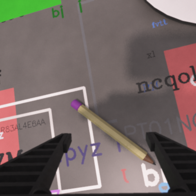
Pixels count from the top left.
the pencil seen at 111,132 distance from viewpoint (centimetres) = 19.9
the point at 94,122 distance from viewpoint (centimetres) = 20.6
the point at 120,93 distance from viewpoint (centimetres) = 21.1
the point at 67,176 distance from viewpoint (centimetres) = 21.1
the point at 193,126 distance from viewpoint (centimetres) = 18.9
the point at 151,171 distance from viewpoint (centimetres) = 19.2
